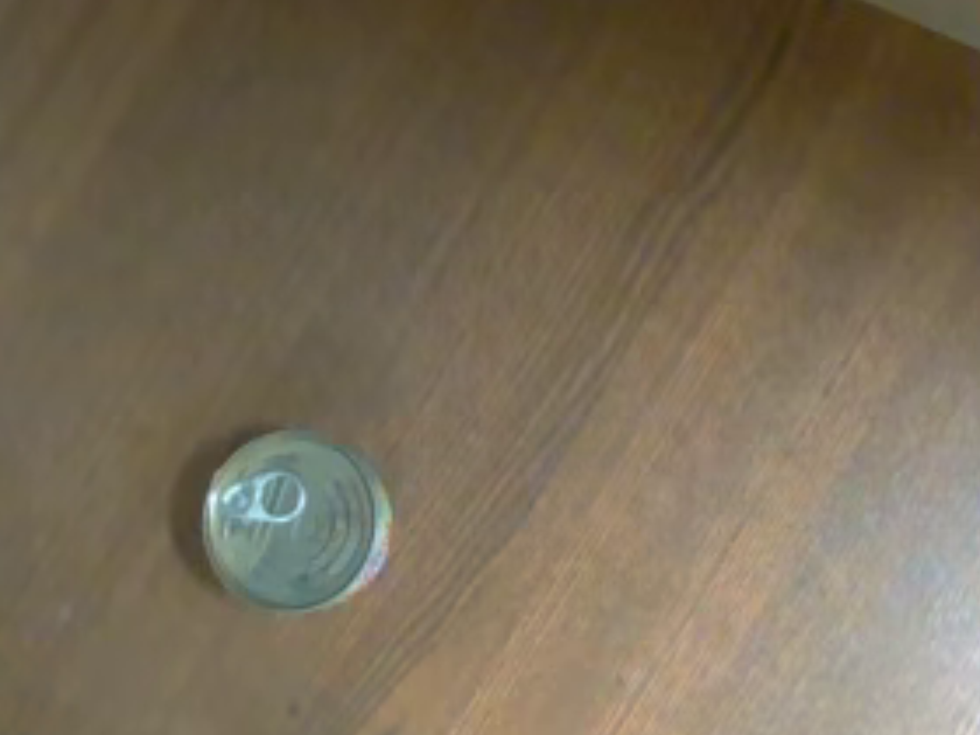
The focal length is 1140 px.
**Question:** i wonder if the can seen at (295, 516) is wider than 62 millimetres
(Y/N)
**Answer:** Y

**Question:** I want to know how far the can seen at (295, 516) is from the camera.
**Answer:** 0.475 metres

